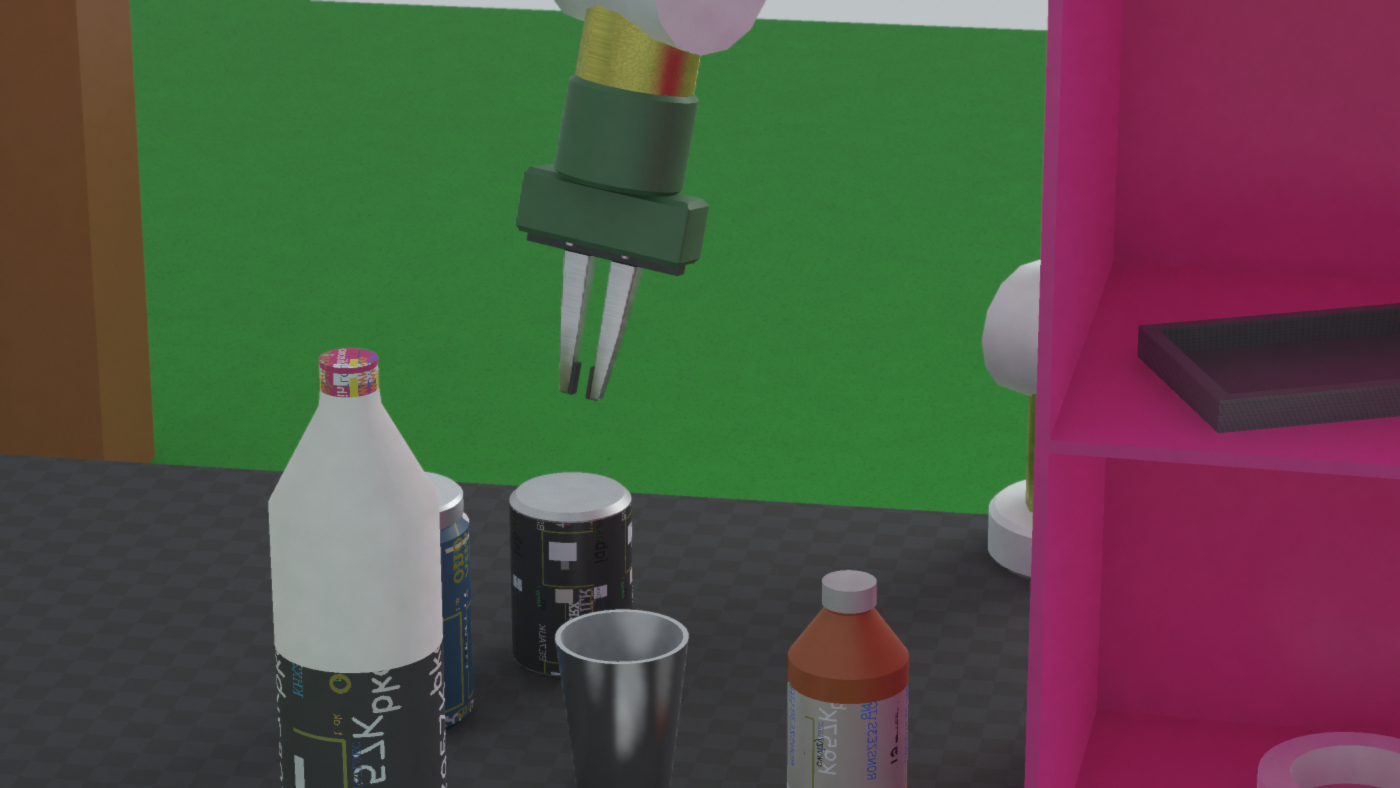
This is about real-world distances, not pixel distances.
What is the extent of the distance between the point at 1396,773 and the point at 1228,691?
0.412 feet

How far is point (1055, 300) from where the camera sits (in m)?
1.877

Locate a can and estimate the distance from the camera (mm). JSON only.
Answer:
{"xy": [566, 559], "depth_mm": 2279}

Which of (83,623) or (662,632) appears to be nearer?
(662,632)

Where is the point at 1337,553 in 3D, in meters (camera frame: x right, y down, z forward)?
(0.367, 0.092, 2.188)

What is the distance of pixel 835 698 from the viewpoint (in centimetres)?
207.4

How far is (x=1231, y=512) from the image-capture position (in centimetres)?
219.3

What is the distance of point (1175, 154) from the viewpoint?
2.127 meters

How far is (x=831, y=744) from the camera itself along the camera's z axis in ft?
6.836

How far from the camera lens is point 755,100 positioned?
6.225 meters

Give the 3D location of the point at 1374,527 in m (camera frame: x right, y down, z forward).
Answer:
(0.387, 0.077, 2.177)

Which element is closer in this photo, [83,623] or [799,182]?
[83,623]

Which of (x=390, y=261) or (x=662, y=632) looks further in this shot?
(x=390, y=261)

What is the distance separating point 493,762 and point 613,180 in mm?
357

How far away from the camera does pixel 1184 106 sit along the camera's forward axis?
2116mm

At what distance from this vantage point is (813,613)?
2.405 meters

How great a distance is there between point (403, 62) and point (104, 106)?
202.9 centimetres

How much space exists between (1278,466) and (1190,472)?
31.7 centimetres
